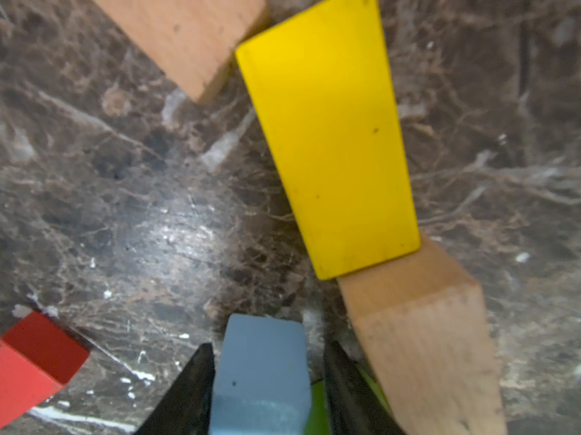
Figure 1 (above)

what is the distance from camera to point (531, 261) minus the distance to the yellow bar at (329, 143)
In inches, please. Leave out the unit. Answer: 1.3
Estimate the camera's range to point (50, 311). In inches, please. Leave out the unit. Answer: 3.7
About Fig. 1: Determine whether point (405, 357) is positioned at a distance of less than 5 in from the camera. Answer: Yep
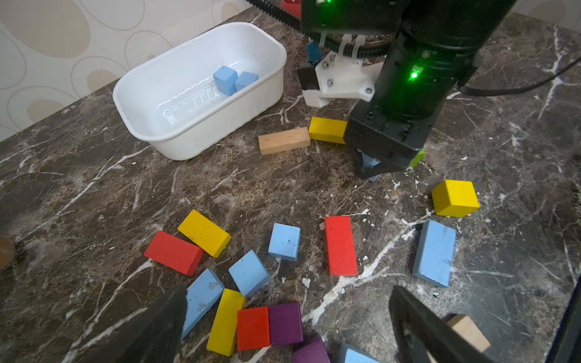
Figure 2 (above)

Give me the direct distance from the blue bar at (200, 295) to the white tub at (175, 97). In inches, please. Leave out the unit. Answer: 12.4
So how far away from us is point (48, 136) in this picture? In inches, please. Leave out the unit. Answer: 13.9
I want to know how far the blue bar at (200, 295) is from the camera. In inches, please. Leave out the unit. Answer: 8.3
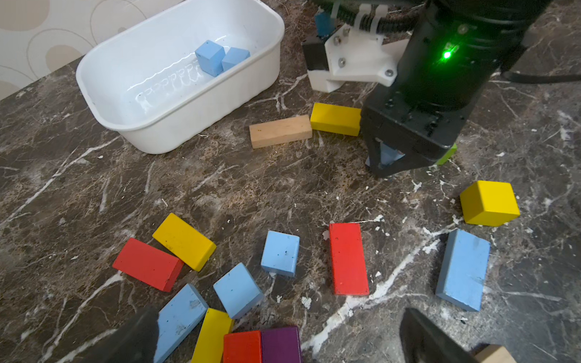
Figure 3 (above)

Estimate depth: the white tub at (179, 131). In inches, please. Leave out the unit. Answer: 11.0
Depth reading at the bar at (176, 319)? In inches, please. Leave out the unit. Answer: 8.1
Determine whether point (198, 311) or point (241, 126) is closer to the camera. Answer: point (198, 311)
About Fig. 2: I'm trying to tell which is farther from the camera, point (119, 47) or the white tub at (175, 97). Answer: point (119, 47)
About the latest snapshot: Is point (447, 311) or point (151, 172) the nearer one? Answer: point (447, 311)
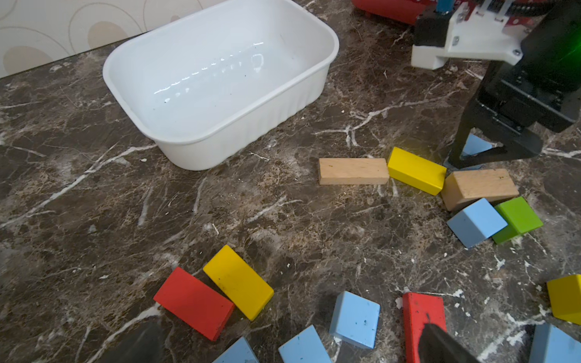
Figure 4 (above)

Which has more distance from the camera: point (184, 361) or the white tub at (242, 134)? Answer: white tub at (242, 134)
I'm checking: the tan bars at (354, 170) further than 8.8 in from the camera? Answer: Yep
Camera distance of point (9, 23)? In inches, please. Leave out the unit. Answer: 13.8
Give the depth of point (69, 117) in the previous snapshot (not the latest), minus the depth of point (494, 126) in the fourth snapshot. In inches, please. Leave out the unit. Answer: 4.5
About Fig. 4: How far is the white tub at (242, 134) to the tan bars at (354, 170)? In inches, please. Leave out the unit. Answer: 4.9
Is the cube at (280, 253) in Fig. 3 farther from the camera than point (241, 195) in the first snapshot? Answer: Yep
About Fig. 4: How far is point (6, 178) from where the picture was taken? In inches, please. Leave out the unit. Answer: 10.8
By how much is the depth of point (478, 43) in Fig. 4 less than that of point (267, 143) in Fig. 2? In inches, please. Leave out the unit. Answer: 2.9
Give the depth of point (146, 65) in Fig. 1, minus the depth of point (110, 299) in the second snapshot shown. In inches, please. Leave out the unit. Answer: -6.6
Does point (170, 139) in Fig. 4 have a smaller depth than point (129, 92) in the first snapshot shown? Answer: Nope
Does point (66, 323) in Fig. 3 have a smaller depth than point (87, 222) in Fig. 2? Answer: Yep
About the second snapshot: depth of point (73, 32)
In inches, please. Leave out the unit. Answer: 14.6
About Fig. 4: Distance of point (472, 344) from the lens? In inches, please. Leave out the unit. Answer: 8.5
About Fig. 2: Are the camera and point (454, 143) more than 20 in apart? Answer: Nope
